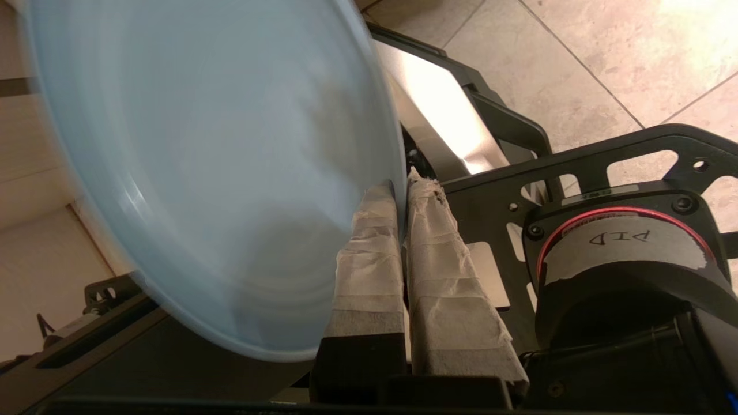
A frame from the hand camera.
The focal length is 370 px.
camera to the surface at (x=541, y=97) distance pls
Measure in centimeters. It's about 62.9 cm away.
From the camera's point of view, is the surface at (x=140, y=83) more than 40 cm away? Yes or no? no
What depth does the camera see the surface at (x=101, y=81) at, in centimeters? Looks like 18.0 cm.
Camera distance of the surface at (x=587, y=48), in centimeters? Its depth is about 56.8 cm.
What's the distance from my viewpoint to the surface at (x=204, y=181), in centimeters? I'd say 20.7 cm.
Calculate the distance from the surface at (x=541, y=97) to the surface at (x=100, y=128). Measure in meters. I get 0.634 m.
